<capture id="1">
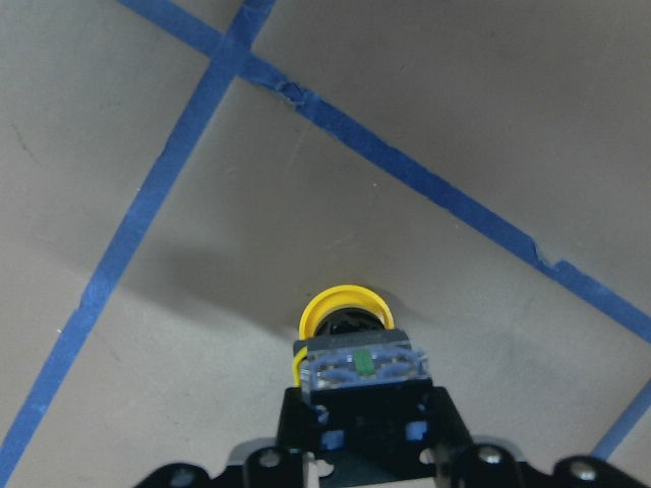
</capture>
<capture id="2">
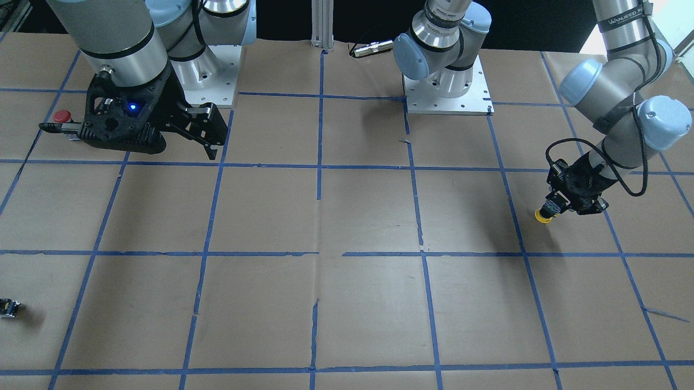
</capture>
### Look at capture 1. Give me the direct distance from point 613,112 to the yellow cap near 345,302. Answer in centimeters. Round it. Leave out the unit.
13

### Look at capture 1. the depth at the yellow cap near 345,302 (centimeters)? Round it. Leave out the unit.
20

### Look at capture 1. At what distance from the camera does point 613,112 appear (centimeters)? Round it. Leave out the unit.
19

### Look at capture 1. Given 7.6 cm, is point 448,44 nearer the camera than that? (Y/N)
N.

